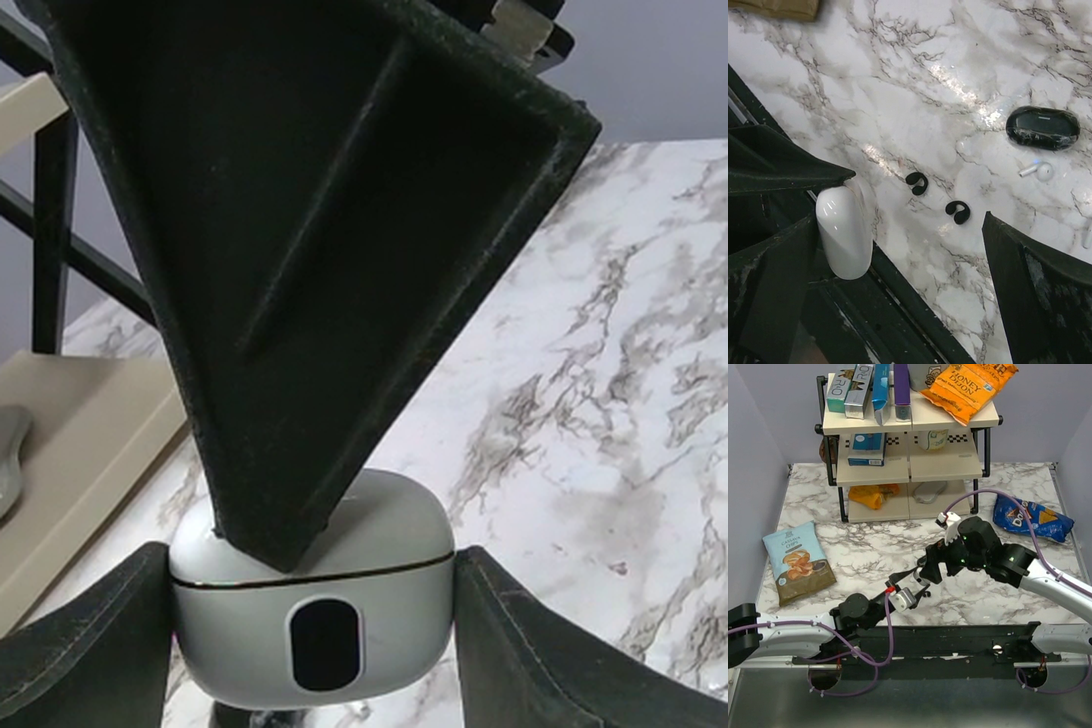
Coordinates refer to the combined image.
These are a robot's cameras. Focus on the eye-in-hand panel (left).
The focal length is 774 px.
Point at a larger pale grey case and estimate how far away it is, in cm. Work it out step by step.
Position in the image: (315, 648)
Endpoints: (178, 617), (453, 568)
Apparent span = sqrt((453 - 178)^2 + (617 - 568)^2) = 279 px
Physical span: about 5.0 cm
Depth = focal length * physical span / apparent span = 774 * 5.0 / 279 = 13.9 cm
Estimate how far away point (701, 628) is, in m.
0.314
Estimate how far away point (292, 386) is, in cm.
11.2
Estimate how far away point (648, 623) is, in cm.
32.5
